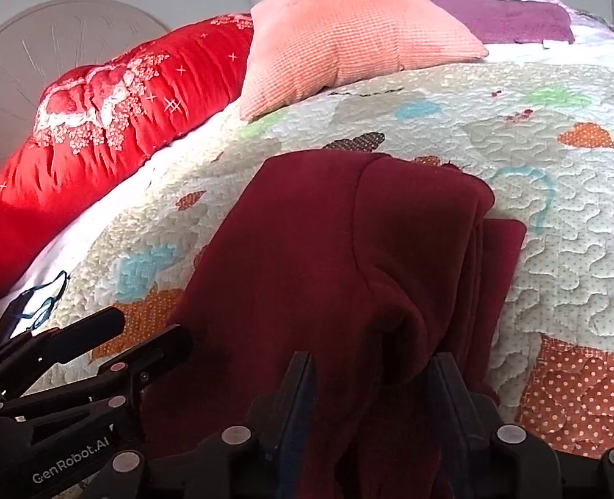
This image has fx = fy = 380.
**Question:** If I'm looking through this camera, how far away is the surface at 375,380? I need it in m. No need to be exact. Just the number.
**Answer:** 0.13

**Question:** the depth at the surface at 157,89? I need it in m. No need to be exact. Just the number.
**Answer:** 0.64

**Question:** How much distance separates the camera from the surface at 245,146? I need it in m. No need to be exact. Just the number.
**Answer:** 0.54

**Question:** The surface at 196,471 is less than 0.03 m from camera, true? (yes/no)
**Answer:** no

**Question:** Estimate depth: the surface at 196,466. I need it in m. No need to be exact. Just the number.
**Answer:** 0.07

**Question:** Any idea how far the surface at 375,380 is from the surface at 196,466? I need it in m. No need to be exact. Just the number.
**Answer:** 0.08

